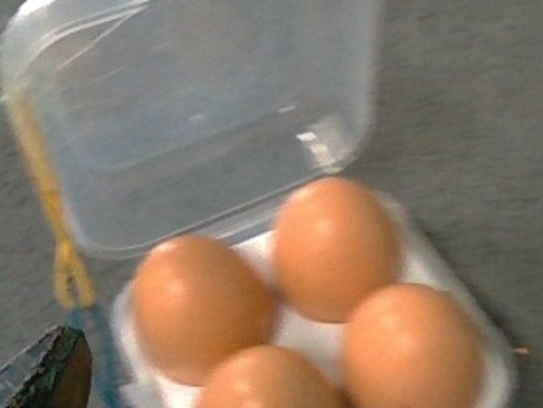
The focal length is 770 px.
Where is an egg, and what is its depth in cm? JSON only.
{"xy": [201, 306], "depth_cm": 21.7}
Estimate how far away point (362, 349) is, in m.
0.21
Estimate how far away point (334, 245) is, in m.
0.23
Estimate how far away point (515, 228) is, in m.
0.30
